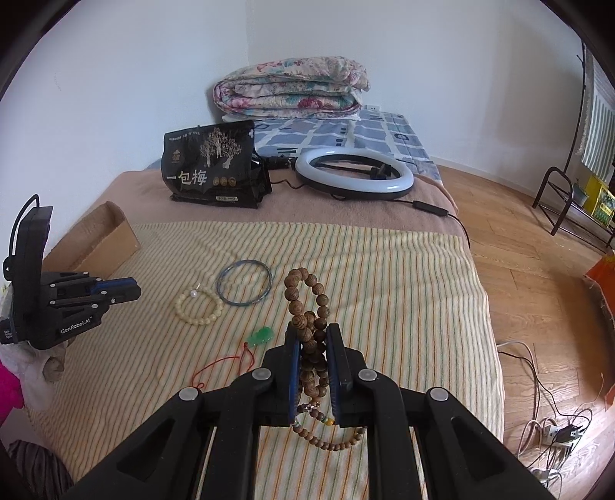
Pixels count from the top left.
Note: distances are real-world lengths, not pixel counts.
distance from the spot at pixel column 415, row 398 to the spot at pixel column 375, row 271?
22.9 cm
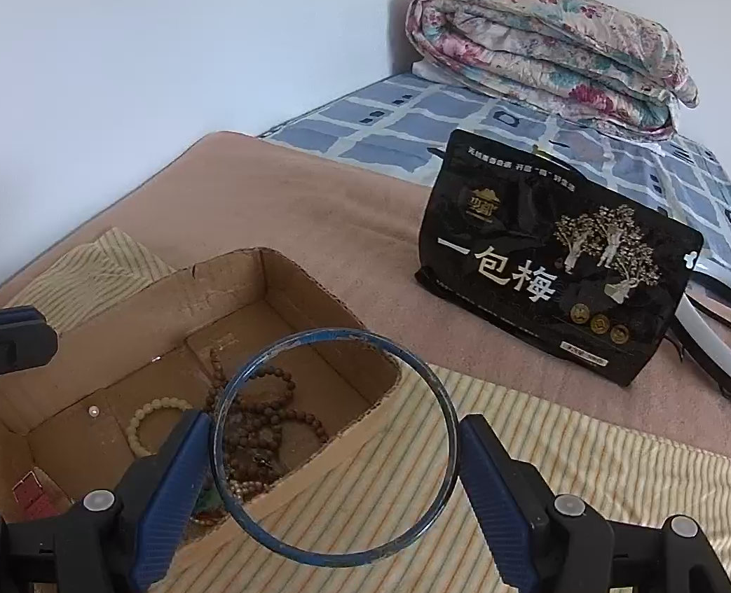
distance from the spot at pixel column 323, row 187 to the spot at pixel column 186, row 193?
17.6 cm
